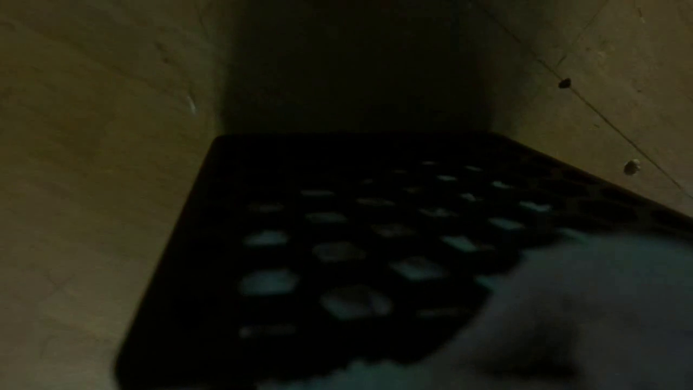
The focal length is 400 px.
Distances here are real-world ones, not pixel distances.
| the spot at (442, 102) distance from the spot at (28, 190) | 18.7 centimeters |
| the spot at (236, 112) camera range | 17.2 centimeters |
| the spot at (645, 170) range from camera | 22.0 centimeters |
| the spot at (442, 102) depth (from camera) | 18.6 centimeters |
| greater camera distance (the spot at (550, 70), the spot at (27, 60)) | the spot at (550, 70) |
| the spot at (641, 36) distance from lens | 18.9 centimeters |
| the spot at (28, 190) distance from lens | 17.1 centimeters |
